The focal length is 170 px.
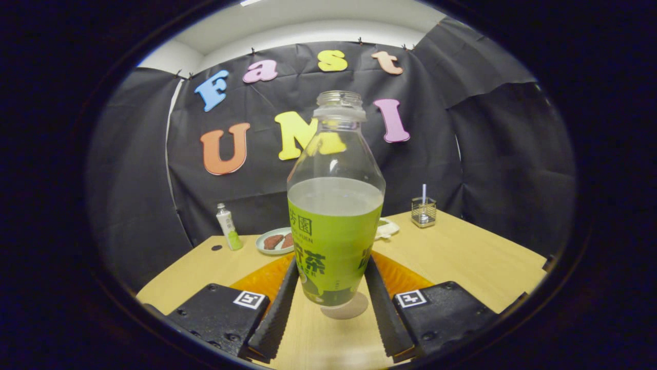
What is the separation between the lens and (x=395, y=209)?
80.3 centimetres

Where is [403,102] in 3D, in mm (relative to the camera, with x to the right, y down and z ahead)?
(394, -553, 749)

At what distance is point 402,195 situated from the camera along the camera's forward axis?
31.58 inches

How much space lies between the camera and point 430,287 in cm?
6.7

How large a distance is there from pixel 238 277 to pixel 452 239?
62.3cm

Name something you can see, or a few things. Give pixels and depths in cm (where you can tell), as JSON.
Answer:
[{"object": "wire holder", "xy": [424, 211]}, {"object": "table", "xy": [462, 257], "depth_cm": 27.3}, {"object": "little tube", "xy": [227, 226], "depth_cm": 49.0}, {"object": "bottle", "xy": [334, 216], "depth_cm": 8.4}, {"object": "small plate", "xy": [274, 251], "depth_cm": 45.7}]

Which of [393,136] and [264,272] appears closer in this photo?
[264,272]

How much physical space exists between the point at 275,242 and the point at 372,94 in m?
0.926

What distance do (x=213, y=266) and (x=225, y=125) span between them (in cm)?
76.2

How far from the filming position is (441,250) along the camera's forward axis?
34.0 cm

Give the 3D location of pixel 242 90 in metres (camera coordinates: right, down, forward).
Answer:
(-0.513, -0.629, 0.658)

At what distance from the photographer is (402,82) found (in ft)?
2.404

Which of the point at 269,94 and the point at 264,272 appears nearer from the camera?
the point at 264,272

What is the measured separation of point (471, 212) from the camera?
2.506 feet

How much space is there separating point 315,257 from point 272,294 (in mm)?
42

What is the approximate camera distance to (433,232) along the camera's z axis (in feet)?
1.463

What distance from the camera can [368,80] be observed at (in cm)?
72.2

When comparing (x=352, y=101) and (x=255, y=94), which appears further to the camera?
(x=255, y=94)
